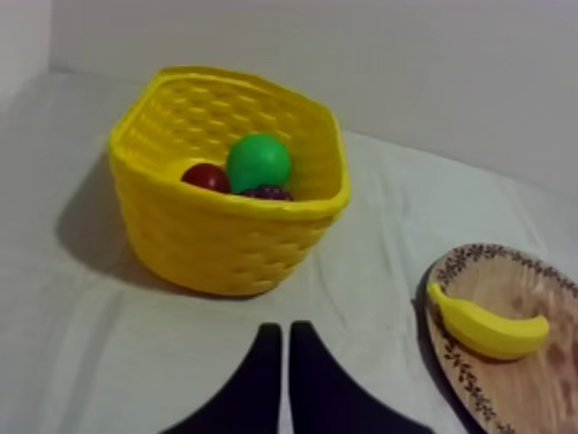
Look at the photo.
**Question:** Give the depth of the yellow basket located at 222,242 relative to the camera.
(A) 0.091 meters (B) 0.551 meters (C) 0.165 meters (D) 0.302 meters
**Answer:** D

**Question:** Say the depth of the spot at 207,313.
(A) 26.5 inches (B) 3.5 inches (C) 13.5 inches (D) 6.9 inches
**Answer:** C

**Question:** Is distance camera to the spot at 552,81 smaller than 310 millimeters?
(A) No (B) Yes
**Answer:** A

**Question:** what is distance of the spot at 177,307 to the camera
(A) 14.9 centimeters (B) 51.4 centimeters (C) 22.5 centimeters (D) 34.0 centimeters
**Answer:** D

